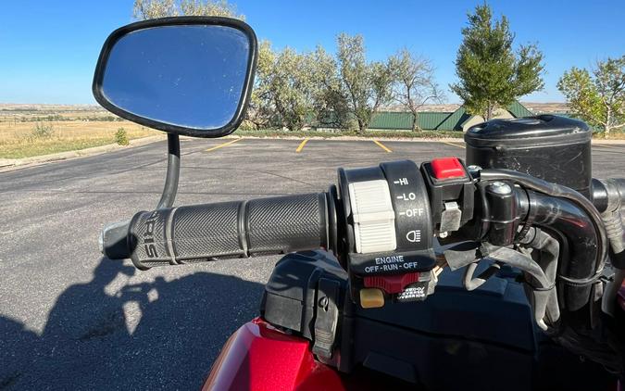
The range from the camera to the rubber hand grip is 11.4 inches.
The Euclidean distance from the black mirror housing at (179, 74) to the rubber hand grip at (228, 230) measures 6.5 inches.
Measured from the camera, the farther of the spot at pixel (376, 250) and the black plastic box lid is the black plastic box lid.
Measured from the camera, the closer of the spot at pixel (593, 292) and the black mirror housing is the spot at pixel (593, 292).
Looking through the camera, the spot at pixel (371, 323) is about 16.6 inches away.
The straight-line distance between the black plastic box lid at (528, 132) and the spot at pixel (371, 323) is 7.8 inches.
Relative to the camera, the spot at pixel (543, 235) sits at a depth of 12.5 inches.
